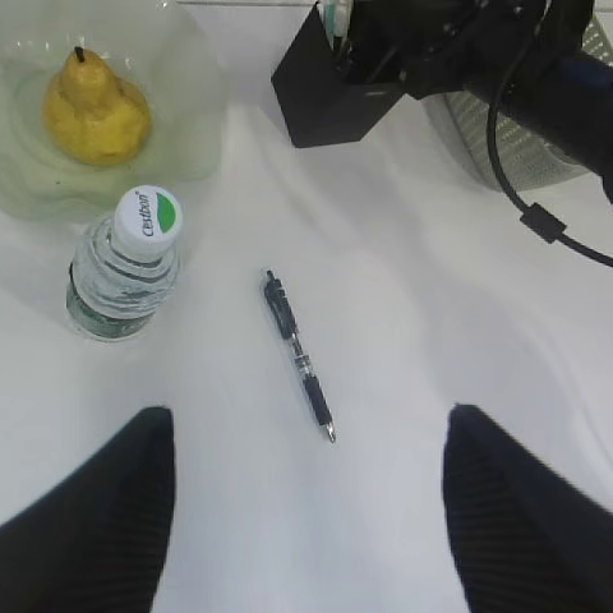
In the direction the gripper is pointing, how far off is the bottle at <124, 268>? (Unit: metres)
0.212 m
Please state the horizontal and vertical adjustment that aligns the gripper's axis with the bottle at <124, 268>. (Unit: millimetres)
97 mm to the left; 38 mm down
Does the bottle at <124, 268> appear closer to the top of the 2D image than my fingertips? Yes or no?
Yes
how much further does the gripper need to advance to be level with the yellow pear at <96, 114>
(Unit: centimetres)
34.8 cm
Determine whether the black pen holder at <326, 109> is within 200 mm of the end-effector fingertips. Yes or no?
No
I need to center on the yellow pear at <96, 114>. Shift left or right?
Left
